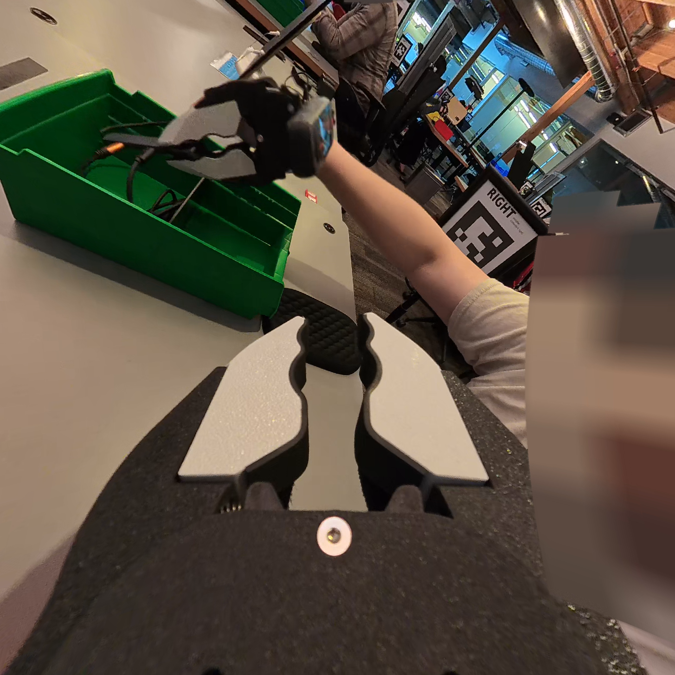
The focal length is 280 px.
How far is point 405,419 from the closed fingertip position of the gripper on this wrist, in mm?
77

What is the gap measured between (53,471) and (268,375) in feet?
0.85

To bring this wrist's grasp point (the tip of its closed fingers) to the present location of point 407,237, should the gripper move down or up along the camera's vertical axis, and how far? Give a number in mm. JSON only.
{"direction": "up", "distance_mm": 161}

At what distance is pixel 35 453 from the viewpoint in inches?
8.79

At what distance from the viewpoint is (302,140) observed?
241mm

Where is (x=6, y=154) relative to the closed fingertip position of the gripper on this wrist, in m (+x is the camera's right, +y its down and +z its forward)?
(-0.282, -0.147, 0.098)

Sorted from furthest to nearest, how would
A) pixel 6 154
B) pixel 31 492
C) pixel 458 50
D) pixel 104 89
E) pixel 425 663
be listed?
1. pixel 458 50
2. pixel 104 89
3. pixel 6 154
4. pixel 31 492
5. pixel 425 663

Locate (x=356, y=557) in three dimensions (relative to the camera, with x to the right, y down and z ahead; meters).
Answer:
(0.003, 0.036, 0.047)

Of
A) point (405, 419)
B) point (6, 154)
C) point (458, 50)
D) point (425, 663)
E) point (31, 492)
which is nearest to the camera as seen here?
point (425, 663)

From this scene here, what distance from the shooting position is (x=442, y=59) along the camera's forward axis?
2654 millimetres

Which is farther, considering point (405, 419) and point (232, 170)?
point (232, 170)

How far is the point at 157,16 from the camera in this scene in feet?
2.61

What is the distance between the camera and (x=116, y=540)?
0.169 feet

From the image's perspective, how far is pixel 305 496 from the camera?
33.3 centimetres

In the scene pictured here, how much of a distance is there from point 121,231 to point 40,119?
0.13 metres

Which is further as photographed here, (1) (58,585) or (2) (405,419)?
(2) (405,419)

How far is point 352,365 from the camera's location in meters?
0.47

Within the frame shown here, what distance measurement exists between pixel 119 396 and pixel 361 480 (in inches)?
11.89

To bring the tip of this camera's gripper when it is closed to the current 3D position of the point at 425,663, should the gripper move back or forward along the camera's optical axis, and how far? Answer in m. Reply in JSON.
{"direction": "back", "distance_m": 0.107}

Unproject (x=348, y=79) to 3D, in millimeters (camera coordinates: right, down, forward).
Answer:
(71, -1589, 1747)

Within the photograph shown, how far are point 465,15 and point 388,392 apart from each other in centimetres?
748.5

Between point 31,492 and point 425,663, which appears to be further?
point 31,492

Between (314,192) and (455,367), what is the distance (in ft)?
5.76

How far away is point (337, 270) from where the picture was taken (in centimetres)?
63.1

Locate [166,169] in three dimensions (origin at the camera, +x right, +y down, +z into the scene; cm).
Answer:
(-26.0, -25.4, 43.0)

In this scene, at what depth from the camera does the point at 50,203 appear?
278 mm

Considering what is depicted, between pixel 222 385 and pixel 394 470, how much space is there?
55 mm
